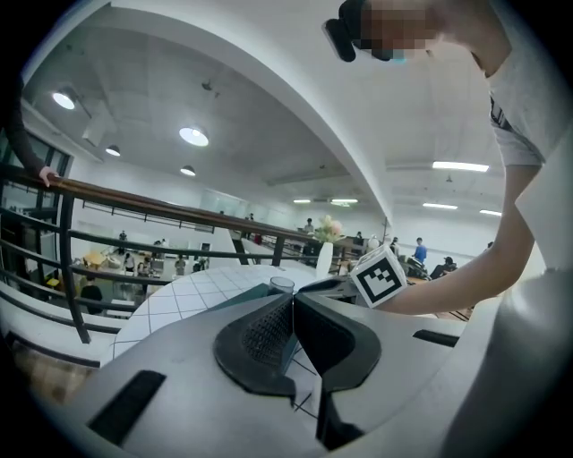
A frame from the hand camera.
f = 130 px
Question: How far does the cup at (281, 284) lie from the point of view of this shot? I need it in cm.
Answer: ~26.3 centimeters

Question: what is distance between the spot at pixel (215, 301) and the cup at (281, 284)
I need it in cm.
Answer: ~19.9 centimeters

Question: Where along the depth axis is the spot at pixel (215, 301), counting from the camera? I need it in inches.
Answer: ~12.0 inches

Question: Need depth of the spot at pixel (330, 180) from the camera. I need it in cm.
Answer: ~481.9 centimeters

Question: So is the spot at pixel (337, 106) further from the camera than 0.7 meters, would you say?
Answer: yes

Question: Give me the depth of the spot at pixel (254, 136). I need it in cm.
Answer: ~312.7 centimeters

